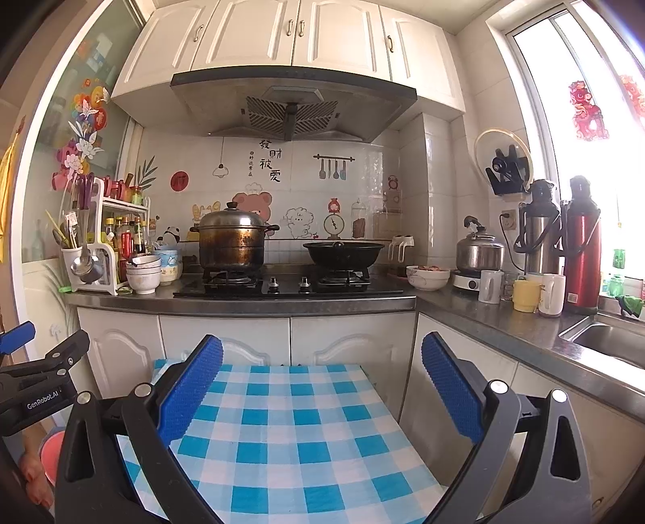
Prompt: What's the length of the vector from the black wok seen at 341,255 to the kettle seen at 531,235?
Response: Around 0.679 metres.

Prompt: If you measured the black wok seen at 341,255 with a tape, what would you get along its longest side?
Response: close to 0.252 metres

